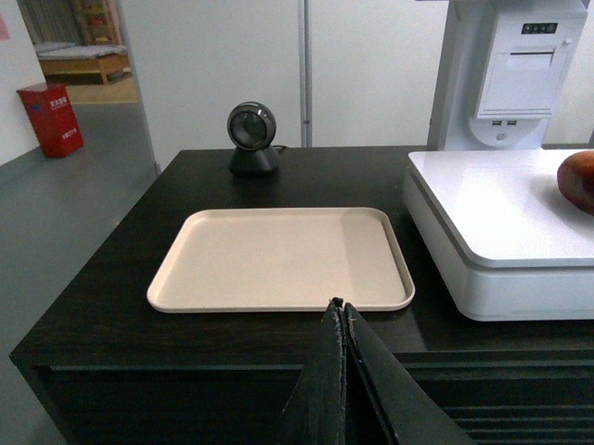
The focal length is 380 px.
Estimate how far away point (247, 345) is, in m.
0.38
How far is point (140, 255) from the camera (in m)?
0.51
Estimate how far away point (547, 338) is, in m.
0.37
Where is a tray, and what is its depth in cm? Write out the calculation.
Position in the image: (239, 260)
Endpoints: (163, 261), (402, 258)
Size in the image = √((402 - 163)² + (261 - 258)²) = 239 px
True size ≈ 30.3 cm
Depth = focal length × true size / size in the image = 380 × 30.3 / 239 = 48.2 cm
